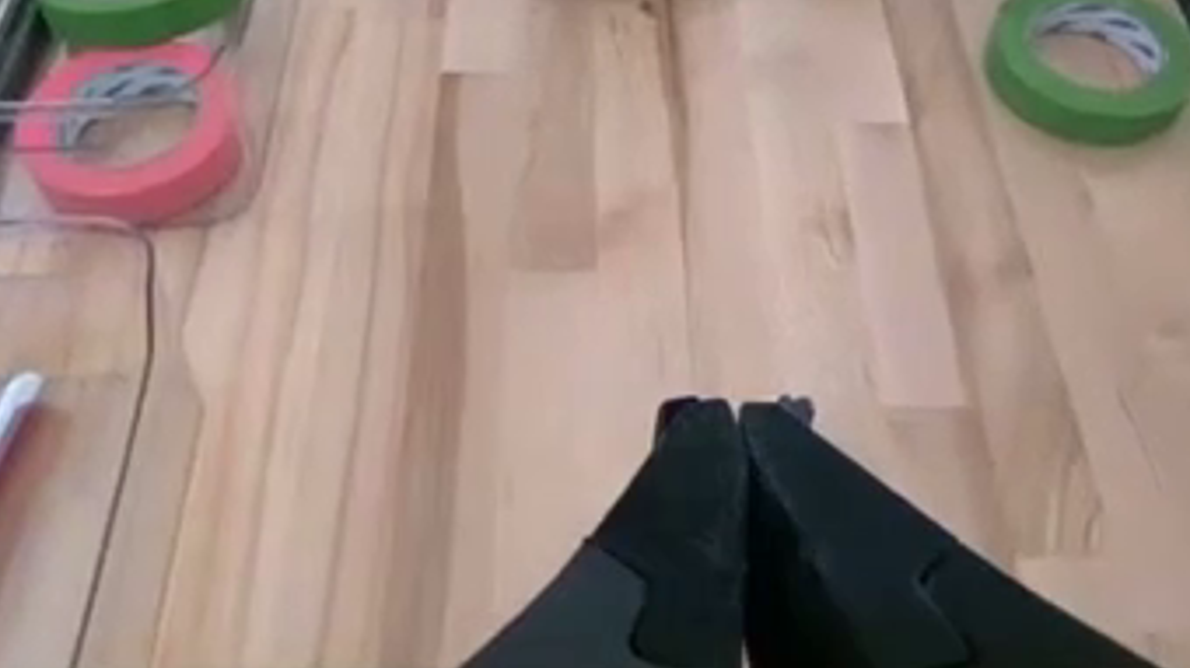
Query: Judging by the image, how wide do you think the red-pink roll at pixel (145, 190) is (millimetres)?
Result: 122 mm
